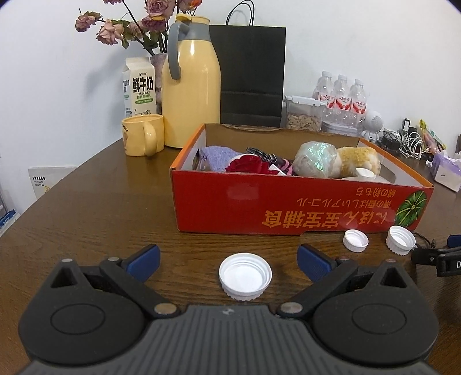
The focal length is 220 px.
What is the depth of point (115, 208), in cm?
25.8
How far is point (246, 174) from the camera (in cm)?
18.5
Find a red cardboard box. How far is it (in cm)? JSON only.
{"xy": [288, 202], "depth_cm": 19.8}
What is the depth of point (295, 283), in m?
0.17
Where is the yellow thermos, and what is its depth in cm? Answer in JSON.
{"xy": [191, 86], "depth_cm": 41.0}
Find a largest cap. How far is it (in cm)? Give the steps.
Pixel: (245, 275)
Edges: (218, 276), (272, 276)
Span in pixels = 272 - 218 = 54 px
Actual span ≈ 4.1 cm
Distance = focal length × actual span / span in pixels = 220 × 4.1 / 54 = 16.7 cm
